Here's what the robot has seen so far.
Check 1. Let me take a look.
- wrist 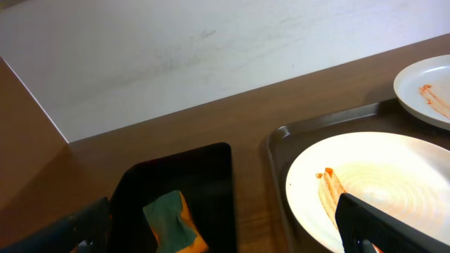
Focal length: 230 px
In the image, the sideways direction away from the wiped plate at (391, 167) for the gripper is left.
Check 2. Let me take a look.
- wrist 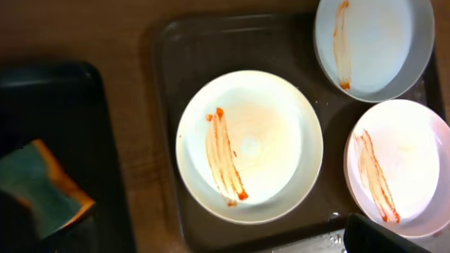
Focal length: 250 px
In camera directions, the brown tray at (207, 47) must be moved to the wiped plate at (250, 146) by 5.5 centimeters to the right, 12.8 centimeters down and 0.6 centimeters forward.
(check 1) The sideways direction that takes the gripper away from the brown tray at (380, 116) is left.
